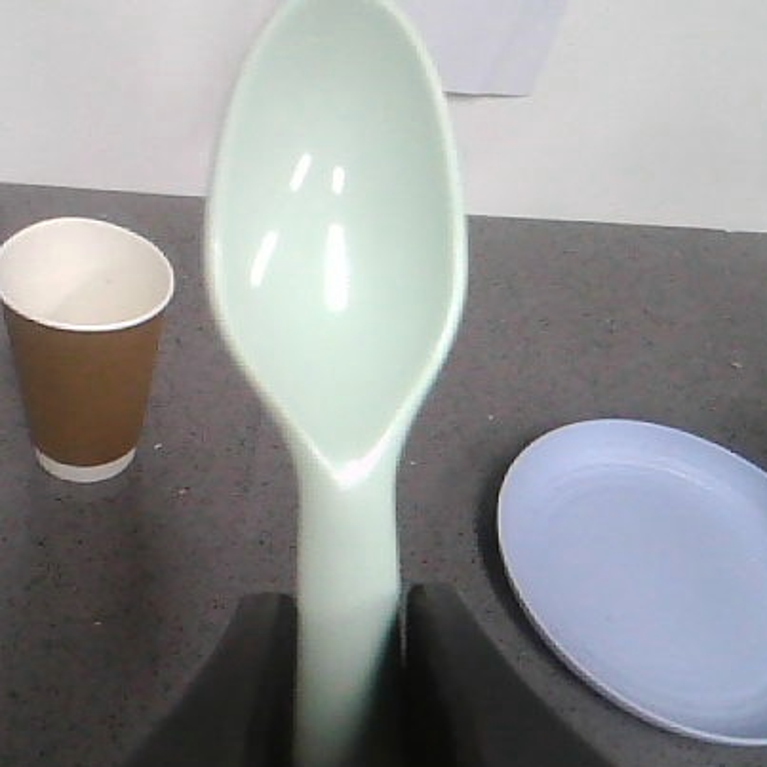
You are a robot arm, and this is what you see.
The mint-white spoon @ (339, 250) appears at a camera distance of 13 cm.
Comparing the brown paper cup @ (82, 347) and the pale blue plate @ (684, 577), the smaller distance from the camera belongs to the brown paper cup.
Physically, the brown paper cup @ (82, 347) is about 14 cm in length.
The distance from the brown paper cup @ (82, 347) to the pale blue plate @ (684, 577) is 37 cm.
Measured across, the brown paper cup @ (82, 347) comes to 8 cm.
